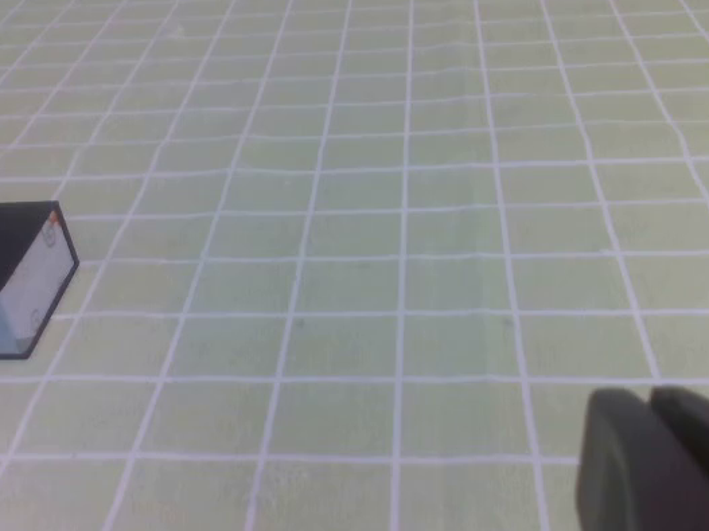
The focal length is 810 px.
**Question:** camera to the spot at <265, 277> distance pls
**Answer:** 39 cm

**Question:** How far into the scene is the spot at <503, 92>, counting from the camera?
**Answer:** 53 cm

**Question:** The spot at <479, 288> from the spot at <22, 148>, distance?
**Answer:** 32 cm

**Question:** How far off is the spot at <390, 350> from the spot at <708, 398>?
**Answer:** 12 cm

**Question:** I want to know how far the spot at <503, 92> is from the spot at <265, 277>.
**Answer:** 23 cm

